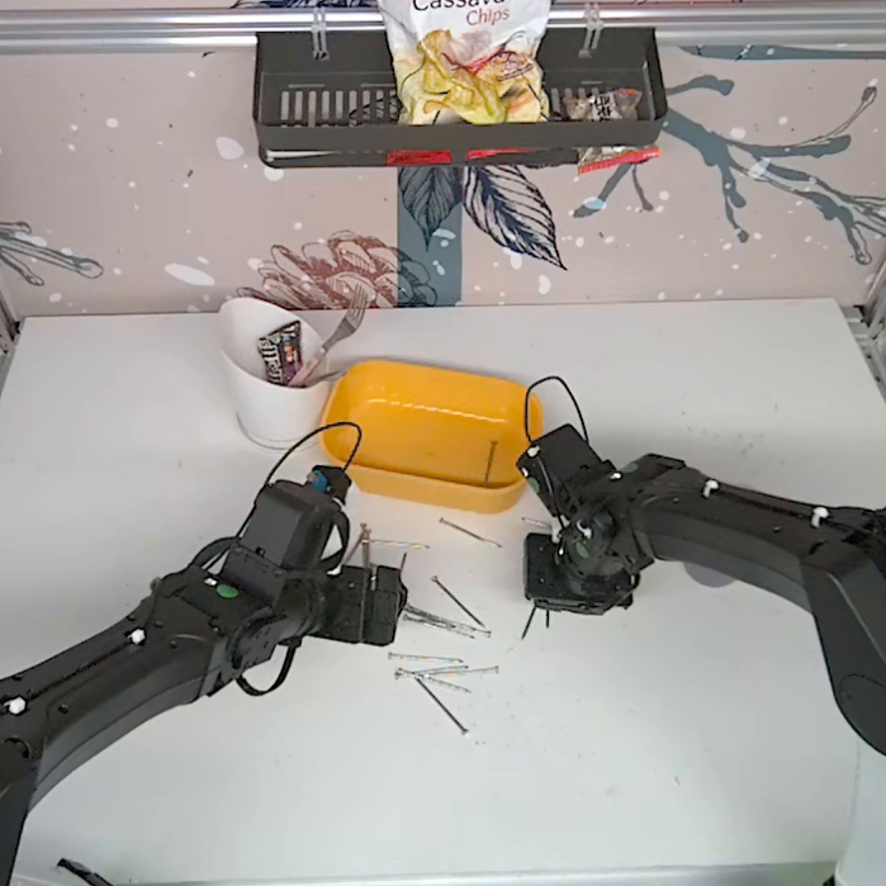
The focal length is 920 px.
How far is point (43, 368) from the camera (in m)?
1.218
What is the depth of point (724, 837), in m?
0.834
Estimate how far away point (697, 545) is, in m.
0.649
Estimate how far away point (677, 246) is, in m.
1.229
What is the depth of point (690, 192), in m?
1.169
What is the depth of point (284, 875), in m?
0.823
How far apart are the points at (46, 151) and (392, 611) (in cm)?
70.0
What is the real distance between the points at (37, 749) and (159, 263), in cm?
85.6
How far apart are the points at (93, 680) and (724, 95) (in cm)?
92.3
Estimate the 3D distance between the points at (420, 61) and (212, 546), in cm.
50.3
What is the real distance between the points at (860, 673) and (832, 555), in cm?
6.7
